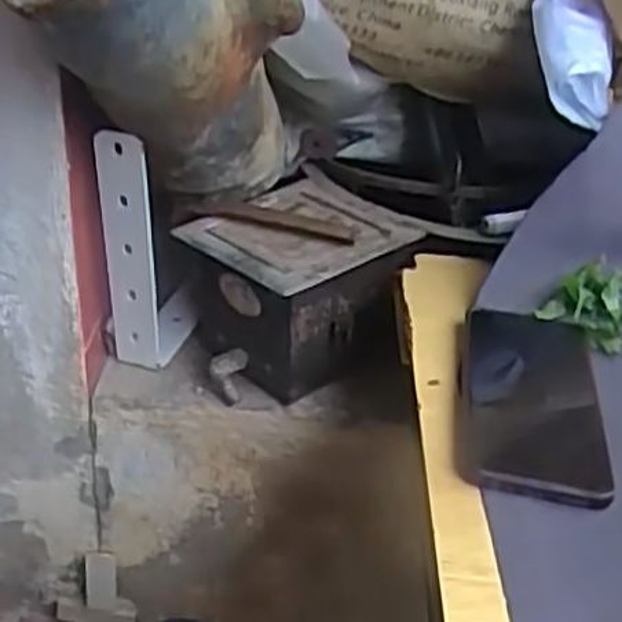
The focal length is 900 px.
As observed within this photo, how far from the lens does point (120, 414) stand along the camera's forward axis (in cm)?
67.4

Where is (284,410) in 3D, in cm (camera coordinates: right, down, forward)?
(-2.1, 7.5, 67.6)

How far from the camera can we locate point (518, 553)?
446 mm

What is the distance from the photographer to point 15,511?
2.376 feet

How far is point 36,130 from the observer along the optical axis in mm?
554

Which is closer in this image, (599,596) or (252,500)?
(599,596)

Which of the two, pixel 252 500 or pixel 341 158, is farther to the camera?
pixel 341 158

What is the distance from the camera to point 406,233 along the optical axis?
0.685 meters

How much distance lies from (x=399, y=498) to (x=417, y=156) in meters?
0.307

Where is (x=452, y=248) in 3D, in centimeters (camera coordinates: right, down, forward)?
(10.5, -4.7, 69.3)

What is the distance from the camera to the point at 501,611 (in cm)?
41.5

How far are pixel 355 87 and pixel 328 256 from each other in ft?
0.470

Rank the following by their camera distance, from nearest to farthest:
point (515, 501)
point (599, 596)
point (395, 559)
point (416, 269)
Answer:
point (599, 596) < point (515, 501) < point (416, 269) < point (395, 559)

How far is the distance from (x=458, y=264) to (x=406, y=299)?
81mm

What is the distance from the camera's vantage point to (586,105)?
0.653 metres

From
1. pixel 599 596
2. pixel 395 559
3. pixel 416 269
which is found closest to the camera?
pixel 599 596

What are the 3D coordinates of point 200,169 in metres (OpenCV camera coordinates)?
(-0.080, -0.102, 0.647)

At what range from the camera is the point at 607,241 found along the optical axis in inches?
26.87

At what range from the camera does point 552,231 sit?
65.2 cm

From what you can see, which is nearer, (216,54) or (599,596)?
(599,596)

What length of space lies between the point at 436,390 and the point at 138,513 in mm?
301

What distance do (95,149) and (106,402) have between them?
0.626ft

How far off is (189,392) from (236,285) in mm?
93
